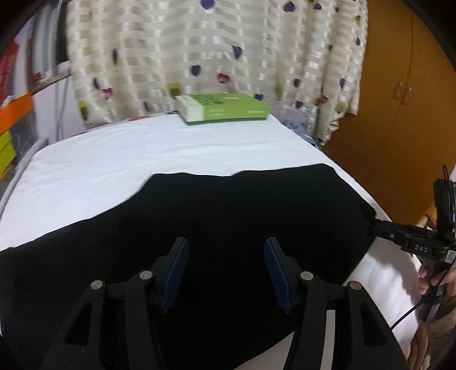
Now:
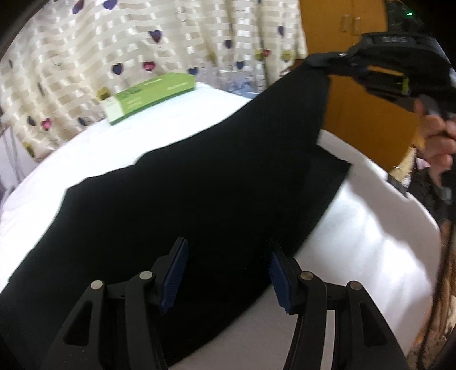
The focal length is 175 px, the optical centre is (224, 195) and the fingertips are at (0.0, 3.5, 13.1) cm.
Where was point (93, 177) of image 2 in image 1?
[187, 174]
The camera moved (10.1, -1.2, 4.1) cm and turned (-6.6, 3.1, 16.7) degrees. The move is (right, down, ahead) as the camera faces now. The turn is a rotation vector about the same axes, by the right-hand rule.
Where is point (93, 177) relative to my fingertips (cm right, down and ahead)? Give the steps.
Same point in image 1: (187, 174)
Lens distortion: too large to triangulate
Depth by eye ≈ 18.3 cm
Right of the camera ≈ -17.4 cm
Down from the camera ≈ -2.5 cm
Offset = (right, down, depth) - fingertips = (-17.4, -2.5, 18.3) - (0.0, 3.5, 13.1) = (-17.4, -6.0, 5.2) cm
Would the fingertips close on that exact spot? no
